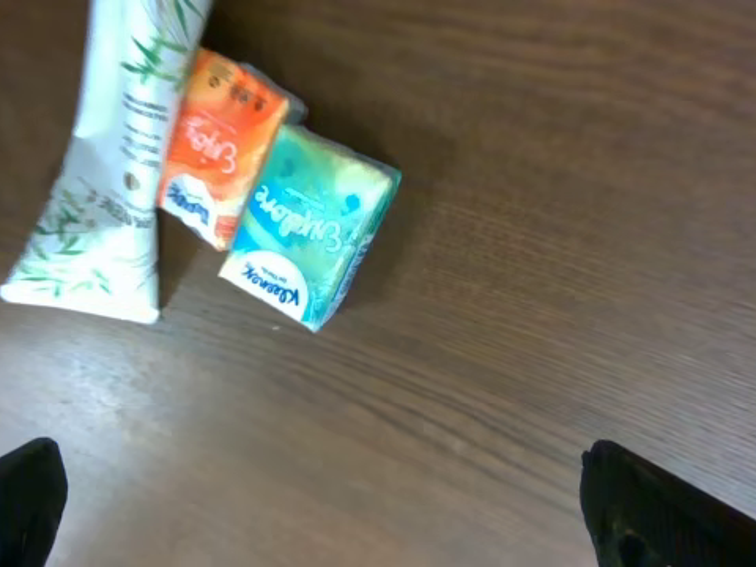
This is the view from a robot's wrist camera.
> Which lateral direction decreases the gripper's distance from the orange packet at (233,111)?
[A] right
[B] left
[B] left
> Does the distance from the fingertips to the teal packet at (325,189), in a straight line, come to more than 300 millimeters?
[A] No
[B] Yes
[A] No
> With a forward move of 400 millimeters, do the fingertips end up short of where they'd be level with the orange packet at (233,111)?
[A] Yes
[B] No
[B] No
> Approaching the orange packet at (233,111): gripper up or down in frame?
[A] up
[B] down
[A] up
